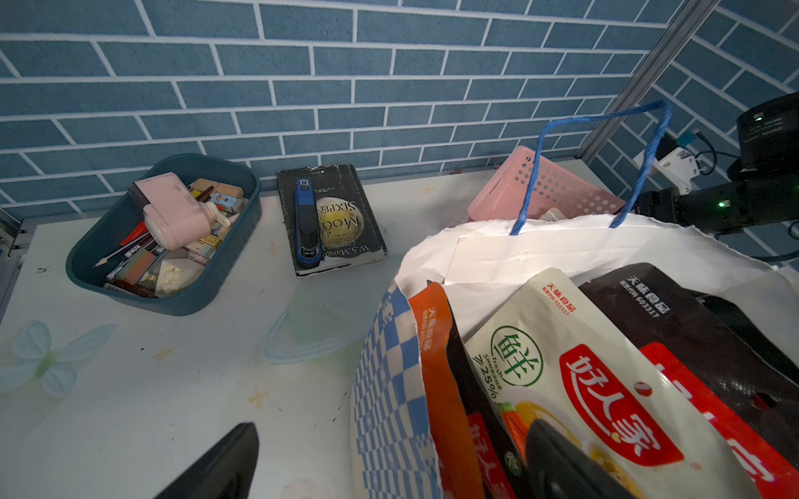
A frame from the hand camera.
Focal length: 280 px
How wide is the black book, so I know how far to open the claw? (Unit: metres) -> 0.145
How far away from the viewer does the black book sit? (Unit: metres) -> 0.455
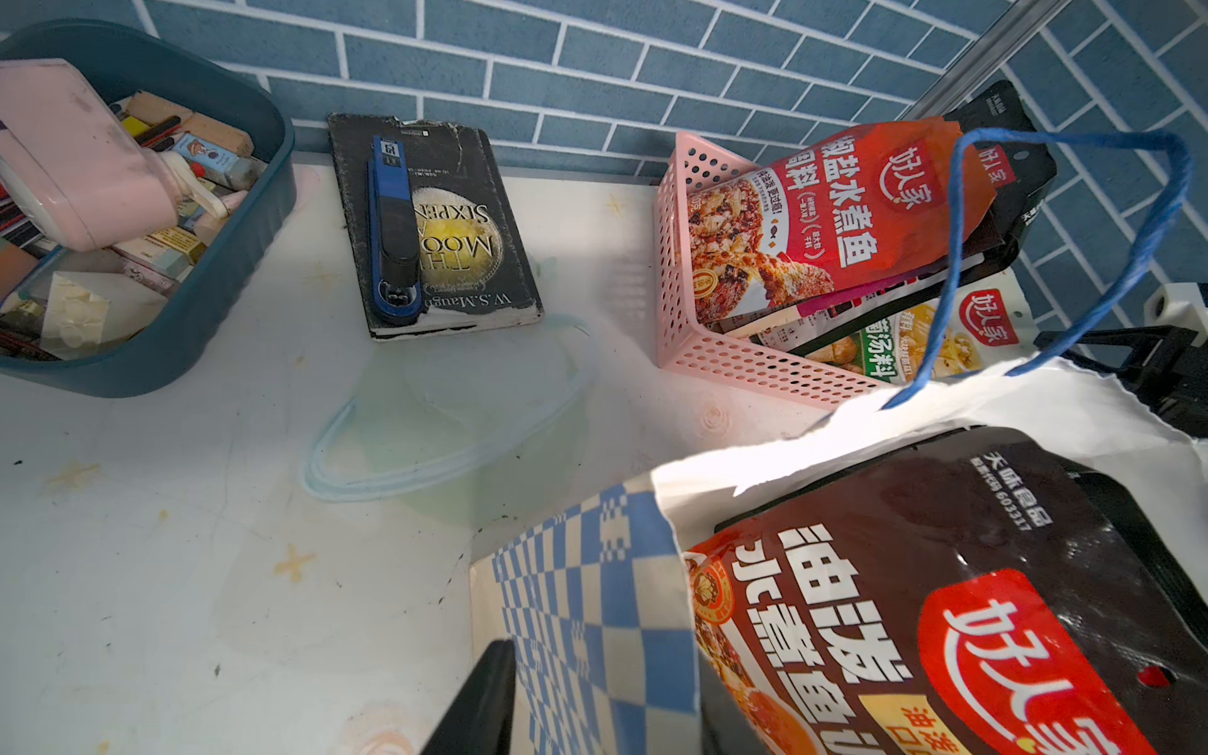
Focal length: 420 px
How far away from the viewer does the black book seen at 480,287 sit? (Unit: metres) -> 0.381
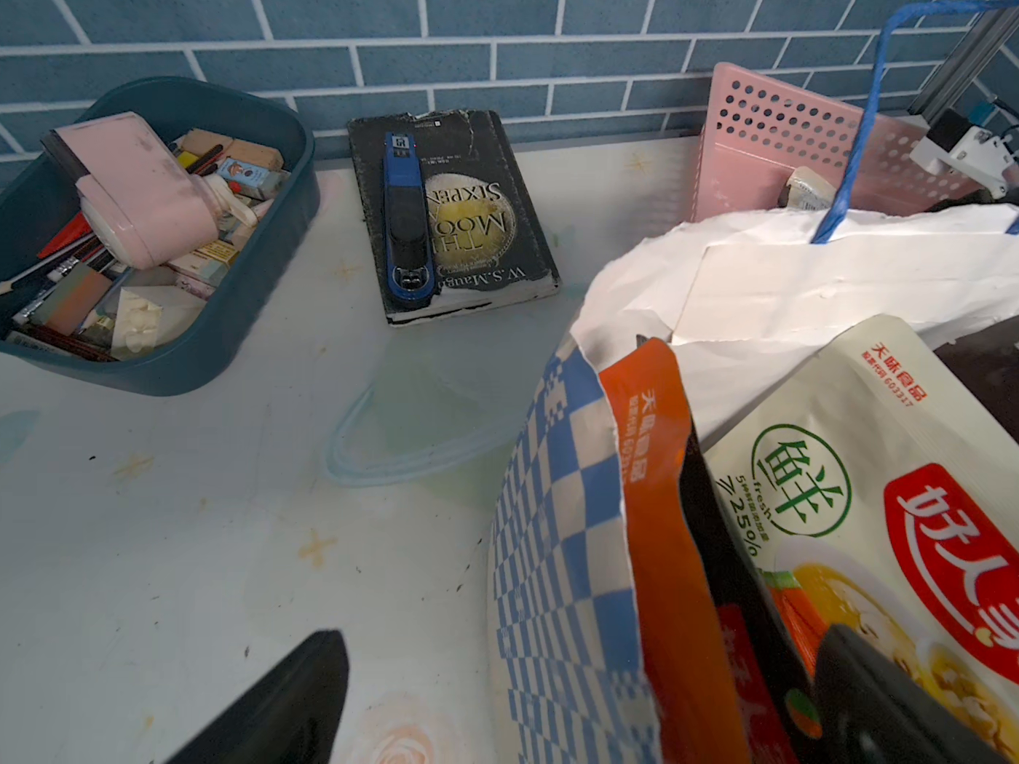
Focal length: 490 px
How far away from the viewer does the black book sit? (Unit: metres) -> 0.422
